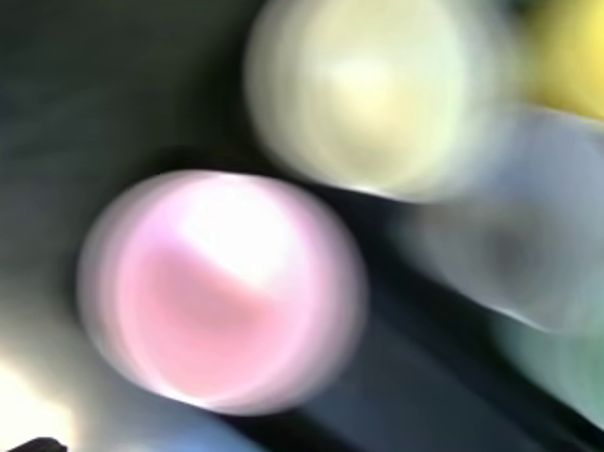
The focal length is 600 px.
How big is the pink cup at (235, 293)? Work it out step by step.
Real size ≈ 13.3 cm
Endpoints: (80, 276), (366, 308)
Apparent size = √((366 − 80)² + (308 − 276)²) = 288 px
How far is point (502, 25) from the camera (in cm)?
23.4
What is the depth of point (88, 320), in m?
0.268
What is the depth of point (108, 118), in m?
0.265
